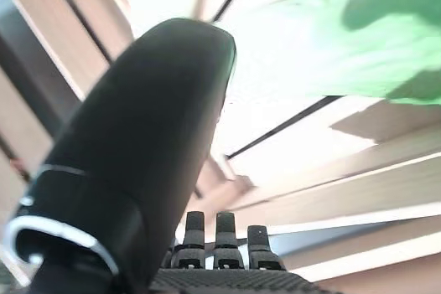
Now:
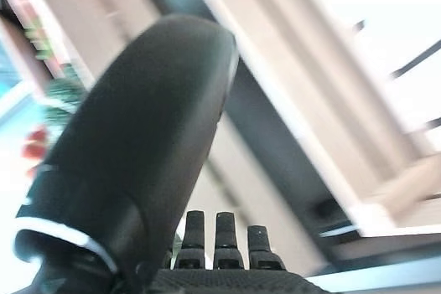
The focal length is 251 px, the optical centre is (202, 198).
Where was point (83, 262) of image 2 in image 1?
on the gripper
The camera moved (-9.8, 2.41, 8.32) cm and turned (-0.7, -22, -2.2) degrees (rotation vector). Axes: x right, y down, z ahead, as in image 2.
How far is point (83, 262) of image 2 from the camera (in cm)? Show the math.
Same point in image 1: it moves with the camera, so can't triangulate
Estimated depth ≈ 5.5 cm
